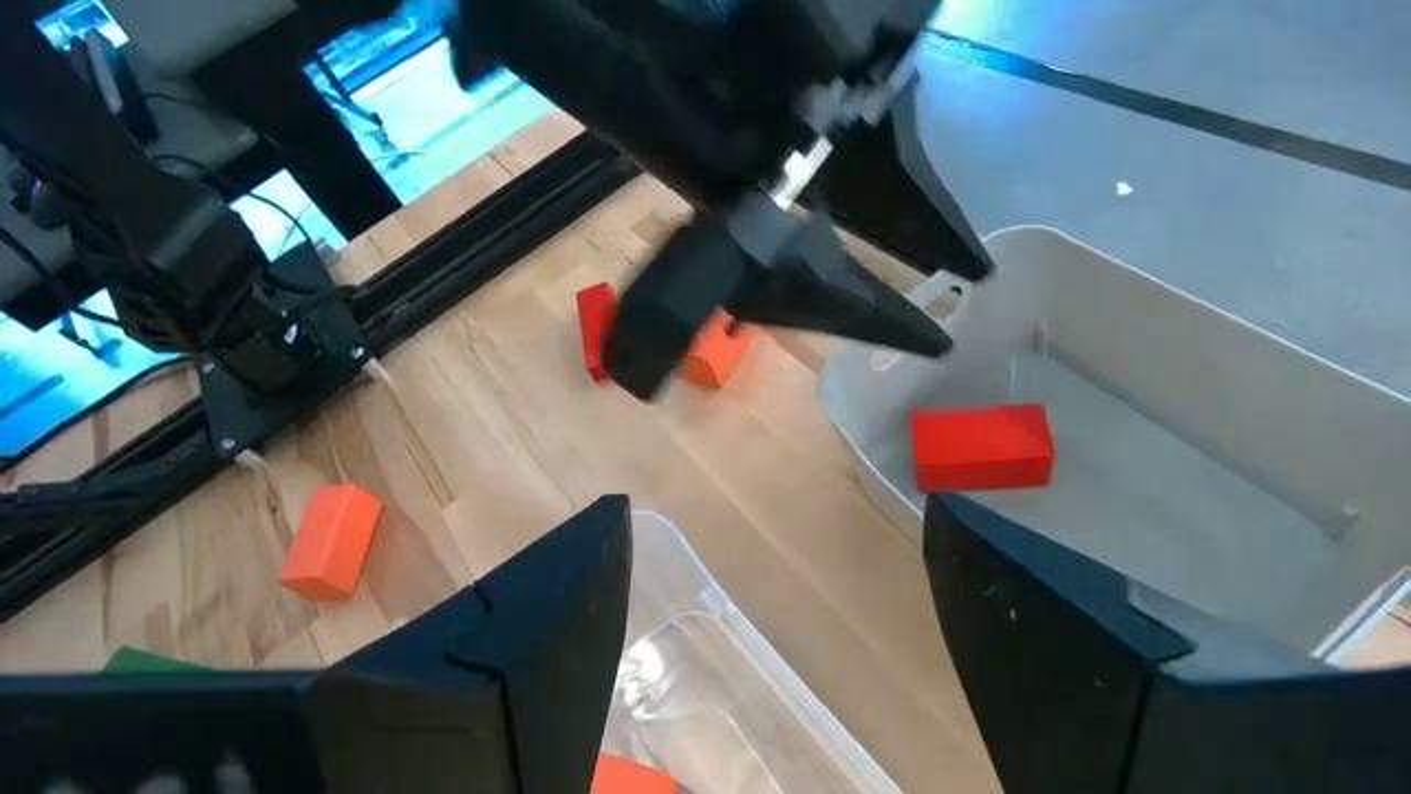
[request] Look at the orange-red block at pixel (x=982, y=448): is the orange block at pixel (x=320, y=574) to its left or its right in the photo?
A. left
B. right
[reply] A
[request] Does the width of the orange block at pixel (x=320, y=574) fall short of 6 cm?
A. No
B. Yes
[reply] B
[request] Given a maximum jaw aperture of 5.5 cm, is the orange-red block at pixel (x=982, y=448) too wide to be grasped between the jaws?
A. No
B. Yes
[reply] A
[request] Moving the orange-red block at pixel (x=982, y=448) toward the orange block at pixel (x=320, y=574): up or down, as seen in the picture?
A. down
B. up
[reply] A
